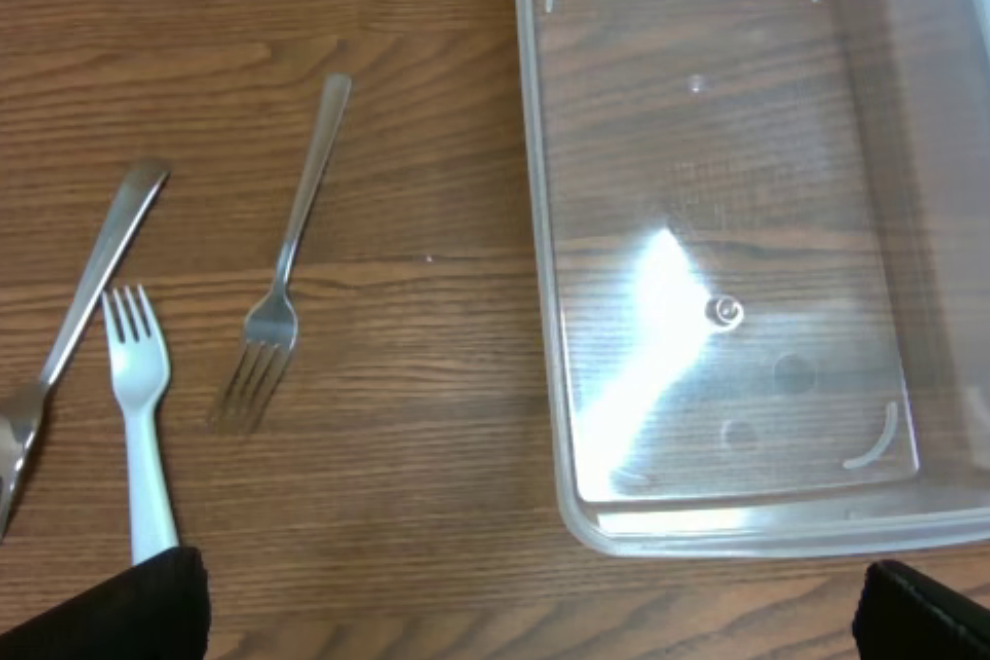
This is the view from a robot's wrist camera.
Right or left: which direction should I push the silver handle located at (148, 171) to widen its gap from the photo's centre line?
Left.

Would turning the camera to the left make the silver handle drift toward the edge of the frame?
No.

